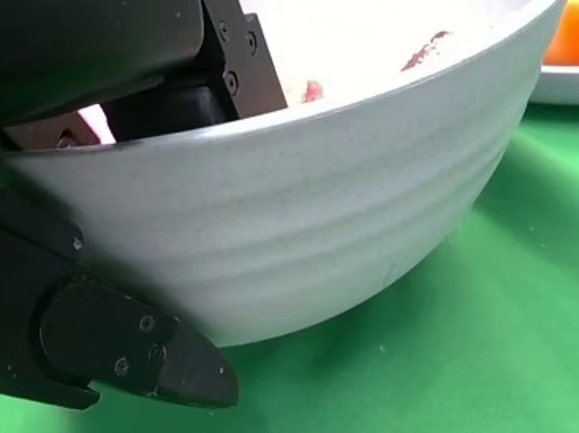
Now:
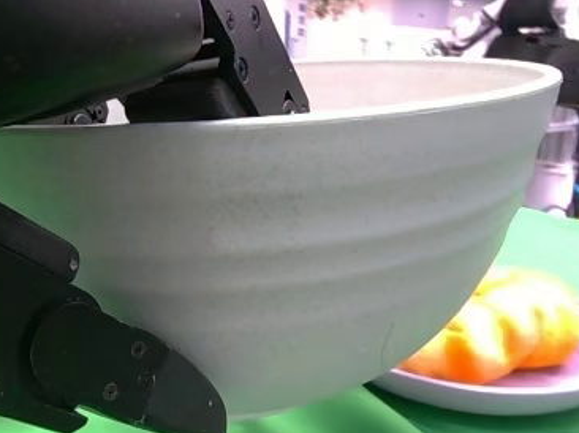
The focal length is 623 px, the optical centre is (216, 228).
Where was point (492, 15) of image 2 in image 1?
out of view
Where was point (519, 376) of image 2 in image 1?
out of view
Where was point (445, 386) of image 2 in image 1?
[558, 73]
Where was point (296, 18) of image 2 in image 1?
out of view
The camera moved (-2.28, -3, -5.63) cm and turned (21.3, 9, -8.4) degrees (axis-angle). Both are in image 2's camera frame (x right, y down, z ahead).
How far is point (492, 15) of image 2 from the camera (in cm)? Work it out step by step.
In image 1: out of view, so can't triangulate
Estimated depth: about 217.2 cm
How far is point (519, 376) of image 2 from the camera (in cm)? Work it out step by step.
In image 1: out of view, so can't triangulate
Estimated depth: about 36.2 cm
